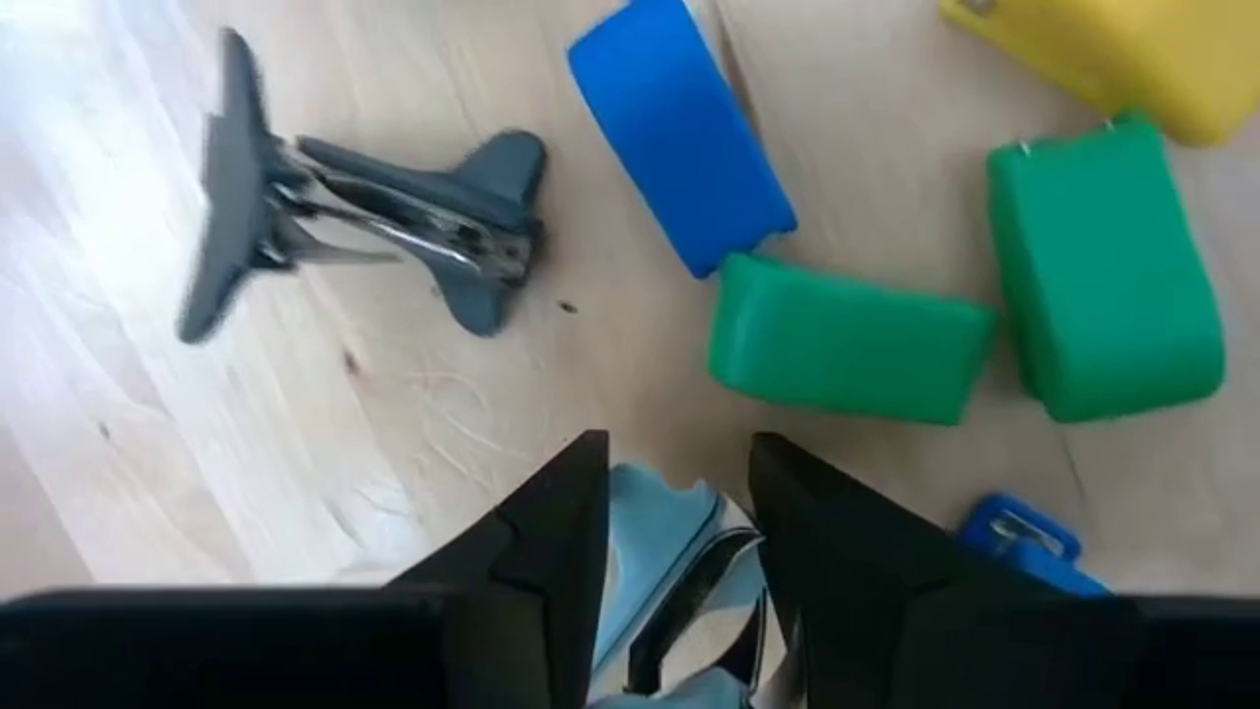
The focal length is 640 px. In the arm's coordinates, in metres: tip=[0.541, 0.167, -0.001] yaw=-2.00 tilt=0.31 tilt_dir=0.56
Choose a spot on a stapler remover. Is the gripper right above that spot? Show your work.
Stapler remover: pixel (670, 572)
Going straight down, the gripper lands at: (695, 455)
Offset right in the picture ≈ -0.002 m
Offset up in the picture ≈ -0.016 m
Picture right, in the arm's axes = (cos(yaw), sin(yaw)) = (cos(-2.00), sin(-2.00)) = (-0.416, -0.909)
Picture up, in the arm's axes = (-sin(yaw), cos(yaw)) = (0.909, -0.416)
Move = offset right · picture right + offset up · picture up = -0.002 · (-0.416, -0.909) + (-0.016) · (0.909, -0.416) = (-0.014, 0.008) m
New position = tip + move = (0.541, 0.167) + (-0.014, 0.008) = (0.527, 0.175) m
Distance to move = √((-0.014)² + 0.008²) = 0.016 m
Lined up (within 0.02 m)? 0.016 < 0.02, so yes
